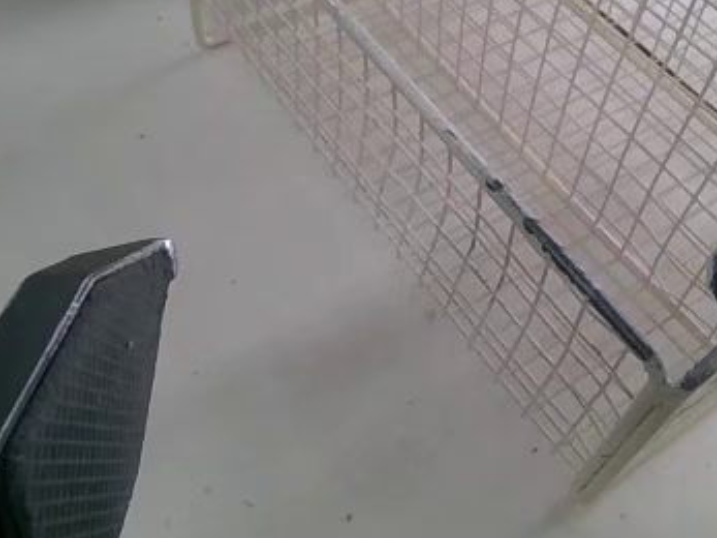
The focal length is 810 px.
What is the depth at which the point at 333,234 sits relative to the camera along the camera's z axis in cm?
30.4

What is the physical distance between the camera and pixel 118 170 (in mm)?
321

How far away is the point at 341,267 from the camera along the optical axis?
0.973 ft

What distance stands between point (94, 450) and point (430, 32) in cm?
31.7

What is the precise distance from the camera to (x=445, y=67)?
1.148ft

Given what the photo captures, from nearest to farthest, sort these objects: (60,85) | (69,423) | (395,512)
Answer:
(69,423) → (395,512) → (60,85)

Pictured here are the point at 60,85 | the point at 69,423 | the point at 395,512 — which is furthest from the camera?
the point at 60,85

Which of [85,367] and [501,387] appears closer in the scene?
[85,367]

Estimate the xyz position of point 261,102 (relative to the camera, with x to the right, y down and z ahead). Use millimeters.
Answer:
(-41, -71, 341)

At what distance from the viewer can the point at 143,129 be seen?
333 mm

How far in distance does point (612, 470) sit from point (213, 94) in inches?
8.71

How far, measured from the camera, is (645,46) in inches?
14.03

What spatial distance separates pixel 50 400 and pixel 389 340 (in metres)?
0.215

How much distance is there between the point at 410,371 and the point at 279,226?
7.7 cm

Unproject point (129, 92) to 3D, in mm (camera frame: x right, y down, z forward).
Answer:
(-98, -76, 345)

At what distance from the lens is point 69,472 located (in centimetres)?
7.2

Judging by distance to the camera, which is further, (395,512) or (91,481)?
(395,512)

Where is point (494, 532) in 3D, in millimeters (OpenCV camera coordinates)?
(41, 79, 245)

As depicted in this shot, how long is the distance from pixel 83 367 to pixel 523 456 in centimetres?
20.5

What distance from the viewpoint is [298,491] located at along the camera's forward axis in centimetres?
25.1

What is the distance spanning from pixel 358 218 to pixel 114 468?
23.0cm

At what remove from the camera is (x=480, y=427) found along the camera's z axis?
26.3cm

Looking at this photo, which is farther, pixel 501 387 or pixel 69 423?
pixel 501 387
